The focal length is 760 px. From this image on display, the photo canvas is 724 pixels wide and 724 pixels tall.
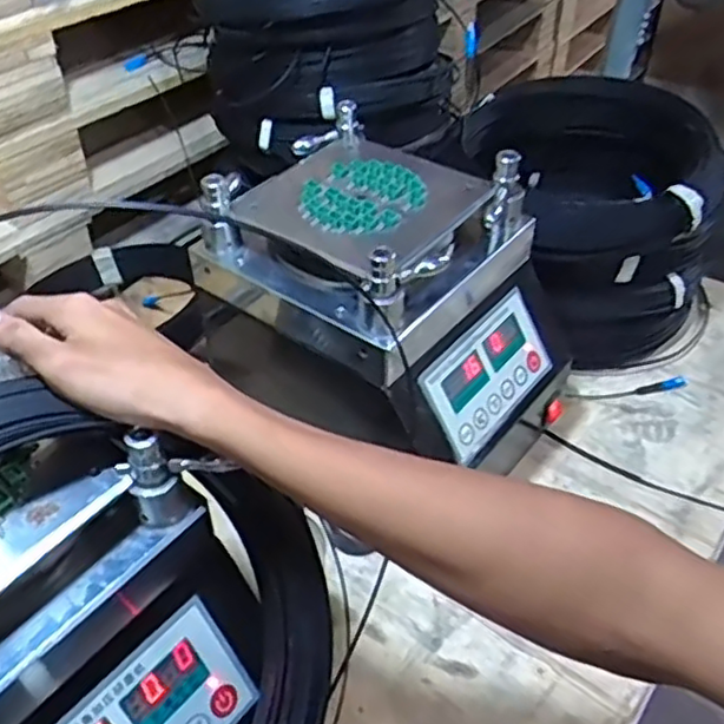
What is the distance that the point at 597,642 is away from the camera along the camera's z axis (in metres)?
0.380

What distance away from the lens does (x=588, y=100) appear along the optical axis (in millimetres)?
946

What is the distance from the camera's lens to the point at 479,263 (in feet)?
2.127

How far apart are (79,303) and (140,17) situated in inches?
29.82

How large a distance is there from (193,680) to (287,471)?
172 mm

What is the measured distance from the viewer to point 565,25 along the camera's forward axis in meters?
2.053

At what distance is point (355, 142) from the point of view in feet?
2.387

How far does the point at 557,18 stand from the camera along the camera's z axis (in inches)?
78.38

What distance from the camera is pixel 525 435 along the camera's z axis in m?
0.809

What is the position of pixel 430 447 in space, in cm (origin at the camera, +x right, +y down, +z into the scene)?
(5.6, 7.0, 62.8)

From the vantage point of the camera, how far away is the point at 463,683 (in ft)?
2.037

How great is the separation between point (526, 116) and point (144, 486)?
0.791 m

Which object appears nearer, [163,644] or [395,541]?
[395,541]

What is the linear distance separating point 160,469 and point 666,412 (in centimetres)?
60.0

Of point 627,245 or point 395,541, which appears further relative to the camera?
point 627,245

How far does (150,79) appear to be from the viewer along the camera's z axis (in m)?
1.015

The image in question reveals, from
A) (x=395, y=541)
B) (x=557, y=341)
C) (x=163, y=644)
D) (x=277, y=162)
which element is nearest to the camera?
(x=395, y=541)

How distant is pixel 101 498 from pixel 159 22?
2.758ft

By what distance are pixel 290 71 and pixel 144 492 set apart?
64.5cm

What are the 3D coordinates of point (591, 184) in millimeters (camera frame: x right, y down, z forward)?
(330, -256, 1104)

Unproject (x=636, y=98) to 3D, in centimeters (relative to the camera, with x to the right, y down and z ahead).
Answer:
(32.2, -31.1, 90.2)

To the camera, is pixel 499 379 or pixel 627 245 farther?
pixel 627 245

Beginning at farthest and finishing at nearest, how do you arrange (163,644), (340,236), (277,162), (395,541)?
1. (277,162)
2. (340,236)
3. (163,644)
4. (395,541)
